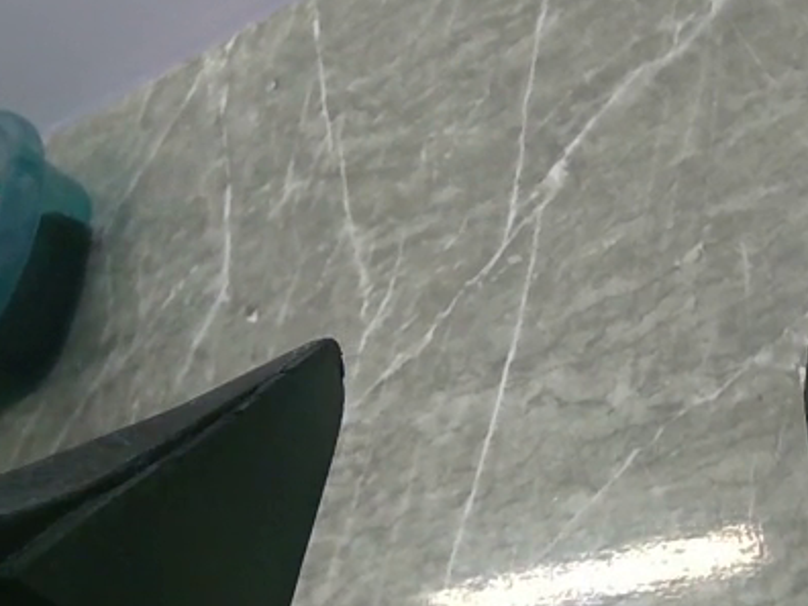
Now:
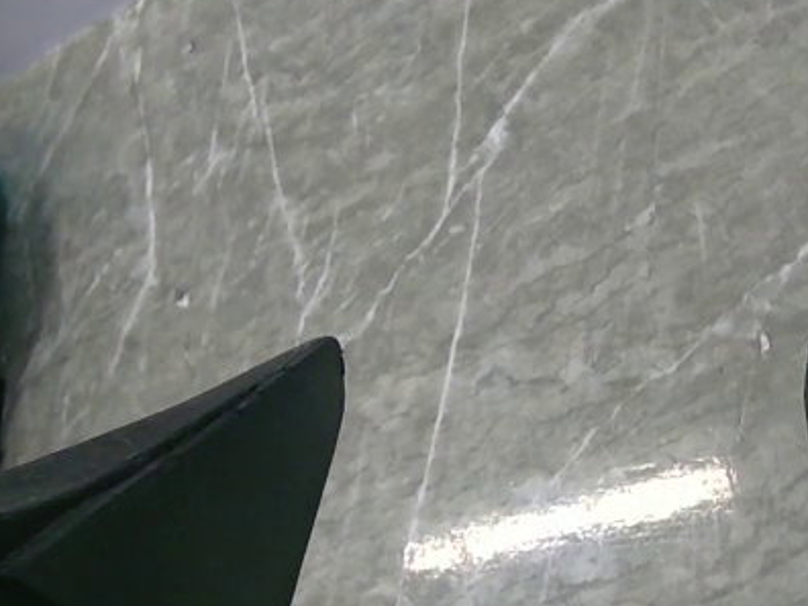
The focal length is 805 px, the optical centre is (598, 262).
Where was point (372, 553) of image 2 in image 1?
[418, 560]
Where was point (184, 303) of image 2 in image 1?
[253, 318]
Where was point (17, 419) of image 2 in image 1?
[88, 421]
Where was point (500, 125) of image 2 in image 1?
[560, 165]
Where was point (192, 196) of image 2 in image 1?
[267, 221]
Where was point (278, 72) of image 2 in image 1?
[354, 110]
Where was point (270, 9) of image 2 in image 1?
[350, 53]
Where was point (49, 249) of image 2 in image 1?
[130, 265]
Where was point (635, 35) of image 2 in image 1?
[690, 88]
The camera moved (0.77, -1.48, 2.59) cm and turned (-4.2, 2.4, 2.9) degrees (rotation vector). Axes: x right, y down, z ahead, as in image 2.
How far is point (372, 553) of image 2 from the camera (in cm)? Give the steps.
Same point in image 1: (418, 560)
Lens distortion: small
Corrected for the turn = (418, 560) rotated by (4.2, -2.4, -2.9) degrees = (401, 506)
Parallax in y = 506 - 553 = -47 px
Pixels from centre = 506 - 262 = 244 px
Depth = (focal length × move down - pixels from centre × move ahead) / parallax = (805 × (-1.48) - 244 × 2.59) / (-47) = (-1191.4 - 631.96) / (-47) = -1823.36 / (-47) = 38.8 cm
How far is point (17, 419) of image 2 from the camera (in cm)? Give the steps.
Same point in image 1: (88, 421)
Lens distortion: too large to triangulate
Depth ≈ 53.2 cm
